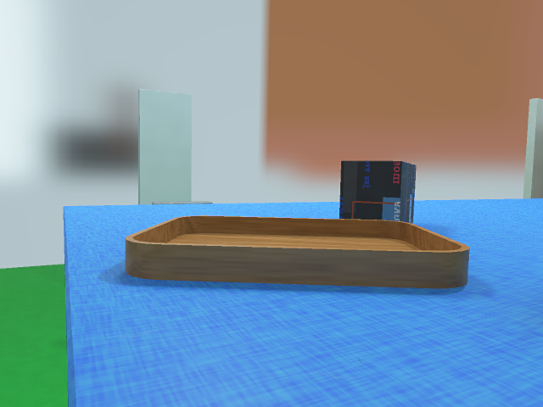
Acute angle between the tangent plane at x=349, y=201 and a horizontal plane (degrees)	90
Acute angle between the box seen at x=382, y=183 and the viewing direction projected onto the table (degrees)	25
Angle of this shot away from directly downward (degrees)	86
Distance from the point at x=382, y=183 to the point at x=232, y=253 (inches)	10.2
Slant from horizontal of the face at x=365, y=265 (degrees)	90
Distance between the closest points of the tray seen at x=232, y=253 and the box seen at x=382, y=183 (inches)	1.7
